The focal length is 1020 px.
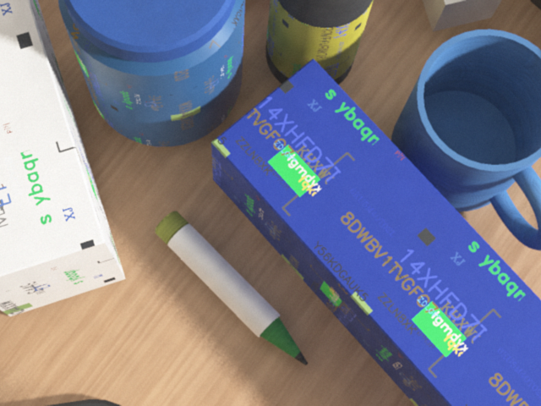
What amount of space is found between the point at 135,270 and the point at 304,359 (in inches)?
3.89

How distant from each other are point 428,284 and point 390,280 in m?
0.02

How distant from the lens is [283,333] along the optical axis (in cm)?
51.2

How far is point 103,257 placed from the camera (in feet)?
1.52

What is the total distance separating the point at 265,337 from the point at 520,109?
6.93 inches

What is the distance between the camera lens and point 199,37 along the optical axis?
16.78 inches

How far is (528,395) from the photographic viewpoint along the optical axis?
1.490 ft

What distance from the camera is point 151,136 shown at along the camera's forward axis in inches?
20.61

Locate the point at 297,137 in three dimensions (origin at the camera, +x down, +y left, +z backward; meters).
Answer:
(-0.031, -0.012, -0.479)

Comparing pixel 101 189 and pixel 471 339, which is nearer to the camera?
pixel 471 339

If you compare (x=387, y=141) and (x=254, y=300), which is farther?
(x=254, y=300)

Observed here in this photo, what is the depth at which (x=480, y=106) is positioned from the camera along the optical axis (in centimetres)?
55.5

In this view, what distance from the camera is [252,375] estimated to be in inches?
20.42

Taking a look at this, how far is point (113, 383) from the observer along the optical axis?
515 millimetres

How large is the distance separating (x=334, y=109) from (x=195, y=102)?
0.07m

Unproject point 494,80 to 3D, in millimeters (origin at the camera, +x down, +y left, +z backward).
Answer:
(-63, -116, -531)
